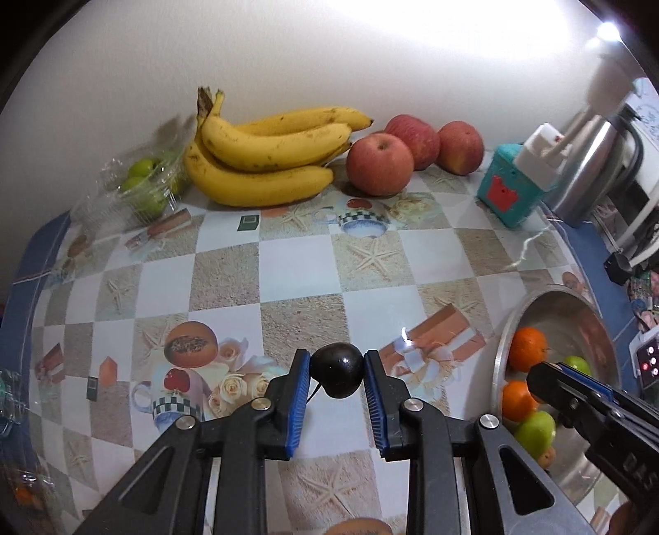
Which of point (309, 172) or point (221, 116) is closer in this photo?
point (309, 172)

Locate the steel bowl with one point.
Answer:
[585,312]

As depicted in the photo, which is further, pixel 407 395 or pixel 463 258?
pixel 463 258

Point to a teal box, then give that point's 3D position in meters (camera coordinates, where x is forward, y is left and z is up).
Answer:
(510, 189), at (0.228, -0.209, 0.119)

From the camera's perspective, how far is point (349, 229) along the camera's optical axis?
0.24m

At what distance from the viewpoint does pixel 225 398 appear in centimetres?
16.5

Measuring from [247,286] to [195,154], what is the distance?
166 millimetres

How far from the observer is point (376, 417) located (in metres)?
0.08

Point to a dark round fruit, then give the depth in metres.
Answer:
[337,375], 0.114 metres

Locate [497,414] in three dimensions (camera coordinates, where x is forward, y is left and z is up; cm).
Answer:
(13.4, -11.4, -8.7)

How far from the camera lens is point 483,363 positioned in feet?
0.60

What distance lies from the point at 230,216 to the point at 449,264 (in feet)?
0.75

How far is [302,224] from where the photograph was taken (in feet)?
0.79

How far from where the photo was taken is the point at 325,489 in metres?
0.14

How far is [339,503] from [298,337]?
5.21 inches

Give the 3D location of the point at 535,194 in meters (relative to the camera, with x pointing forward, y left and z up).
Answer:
(0.204, -0.228, 0.108)

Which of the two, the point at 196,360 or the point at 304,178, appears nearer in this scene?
the point at 196,360

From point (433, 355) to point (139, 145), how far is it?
474 millimetres

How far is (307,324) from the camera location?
195mm

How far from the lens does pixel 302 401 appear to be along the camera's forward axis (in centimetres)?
9.4
